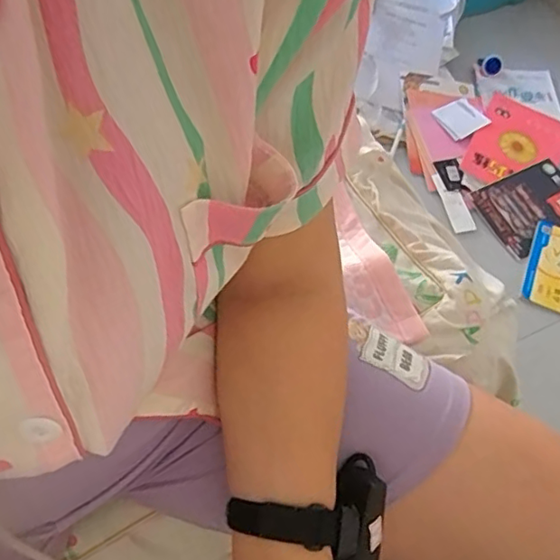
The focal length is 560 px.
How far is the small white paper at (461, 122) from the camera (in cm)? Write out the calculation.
Edges: (432, 112), (491, 121)
Physical size ≈ 13.9 cm
Apparent size = sqrt((491 - 432)^2 + (121 - 112)^2) = 60 px
Depth = focal length * physical size / apparent size = 560 * 13.9 / 60 = 129.7 cm
